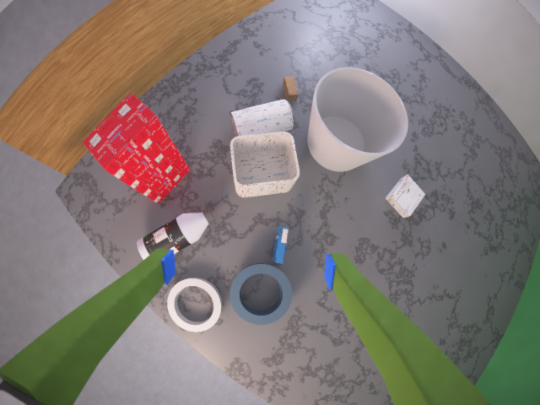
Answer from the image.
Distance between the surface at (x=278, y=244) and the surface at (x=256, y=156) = 0.189 meters
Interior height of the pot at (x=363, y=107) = 0.146 meters
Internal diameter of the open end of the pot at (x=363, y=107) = 0.169 meters
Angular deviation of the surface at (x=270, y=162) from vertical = 90°
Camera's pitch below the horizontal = 78°
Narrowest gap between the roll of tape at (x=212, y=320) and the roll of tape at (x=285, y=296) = 0.021 meters
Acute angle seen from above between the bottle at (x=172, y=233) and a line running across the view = 31°
